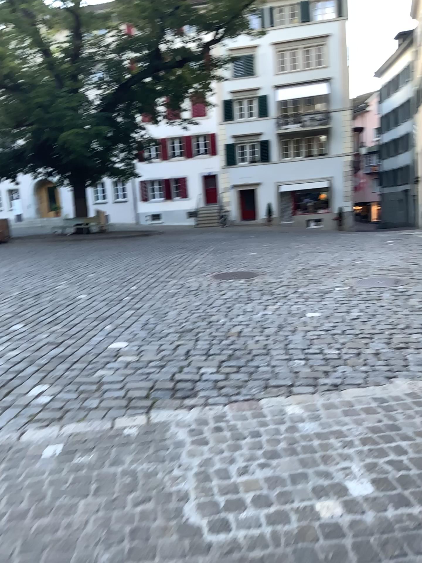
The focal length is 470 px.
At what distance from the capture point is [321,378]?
10.9 feet

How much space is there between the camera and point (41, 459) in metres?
2.41

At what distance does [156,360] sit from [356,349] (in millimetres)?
1661

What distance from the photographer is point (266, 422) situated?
269 centimetres

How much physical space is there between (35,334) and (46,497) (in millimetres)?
2875

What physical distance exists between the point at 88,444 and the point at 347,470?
4.46 ft

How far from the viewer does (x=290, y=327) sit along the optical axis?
4.59m

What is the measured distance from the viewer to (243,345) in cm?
416

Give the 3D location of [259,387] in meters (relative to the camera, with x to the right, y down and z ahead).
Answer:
(0.34, 0.77, 3.24)

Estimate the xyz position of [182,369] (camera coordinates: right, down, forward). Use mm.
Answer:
(-216, 736, 3648)

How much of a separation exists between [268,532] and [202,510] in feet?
0.96

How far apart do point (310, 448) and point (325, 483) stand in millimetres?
302

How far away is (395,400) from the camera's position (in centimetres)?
289

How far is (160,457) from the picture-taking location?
2.37 m

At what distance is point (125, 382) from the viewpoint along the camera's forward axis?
343cm

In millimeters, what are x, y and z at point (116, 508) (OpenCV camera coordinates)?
(-397, 988, 1982)

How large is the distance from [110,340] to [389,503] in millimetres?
3063

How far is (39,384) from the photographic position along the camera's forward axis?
3465 mm
